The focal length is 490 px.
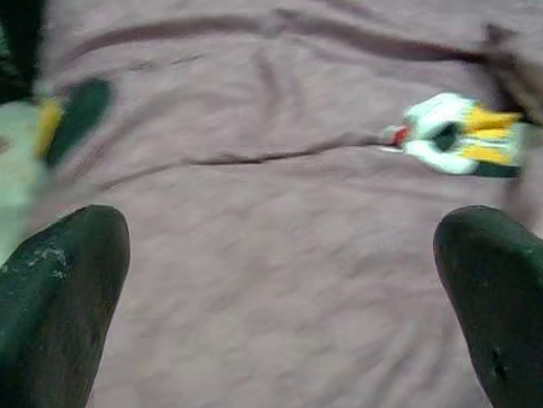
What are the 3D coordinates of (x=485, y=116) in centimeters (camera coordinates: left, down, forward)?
(-13.6, -5.6, 31.6)

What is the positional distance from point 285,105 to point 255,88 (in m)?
0.03

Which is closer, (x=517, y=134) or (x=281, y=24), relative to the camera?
(x=517, y=134)

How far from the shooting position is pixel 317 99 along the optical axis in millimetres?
337

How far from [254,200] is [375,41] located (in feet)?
0.69

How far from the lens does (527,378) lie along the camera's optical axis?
0.238 ft

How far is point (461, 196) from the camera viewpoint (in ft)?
0.89

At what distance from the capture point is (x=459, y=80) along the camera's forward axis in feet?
1.21

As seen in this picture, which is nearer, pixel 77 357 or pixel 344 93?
pixel 77 357

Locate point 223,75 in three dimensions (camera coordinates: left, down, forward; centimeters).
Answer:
(3.5, -9.5, 35.8)

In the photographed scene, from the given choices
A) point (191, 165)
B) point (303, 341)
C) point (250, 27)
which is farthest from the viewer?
point (250, 27)

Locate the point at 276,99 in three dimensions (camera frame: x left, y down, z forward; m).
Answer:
(-0.003, -0.072, 0.338)

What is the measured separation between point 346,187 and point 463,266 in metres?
0.18

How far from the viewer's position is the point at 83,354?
0.08 metres

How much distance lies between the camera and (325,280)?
0.755 feet

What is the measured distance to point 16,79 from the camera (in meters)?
0.98

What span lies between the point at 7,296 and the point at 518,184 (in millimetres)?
254

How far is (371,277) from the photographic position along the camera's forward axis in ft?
0.76

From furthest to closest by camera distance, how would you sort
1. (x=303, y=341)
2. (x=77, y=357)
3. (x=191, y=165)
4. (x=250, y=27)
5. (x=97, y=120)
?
(x=250, y=27) > (x=97, y=120) > (x=191, y=165) > (x=303, y=341) > (x=77, y=357)

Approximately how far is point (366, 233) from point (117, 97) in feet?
0.69

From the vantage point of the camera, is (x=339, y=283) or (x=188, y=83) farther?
(x=188, y=83)

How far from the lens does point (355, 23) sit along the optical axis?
16.32 inches

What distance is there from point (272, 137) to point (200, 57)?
4.43 inches
